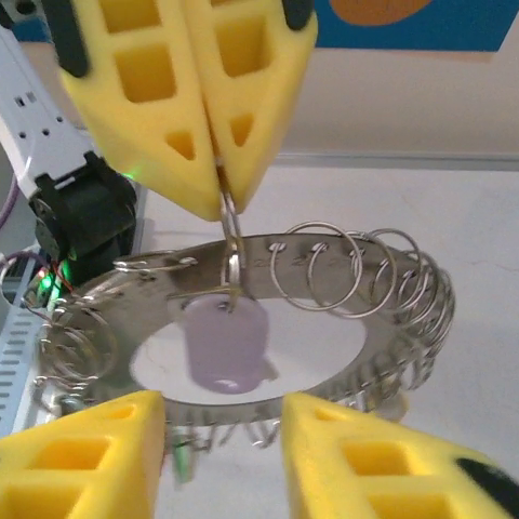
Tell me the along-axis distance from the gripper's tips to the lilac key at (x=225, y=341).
26 millimeters.

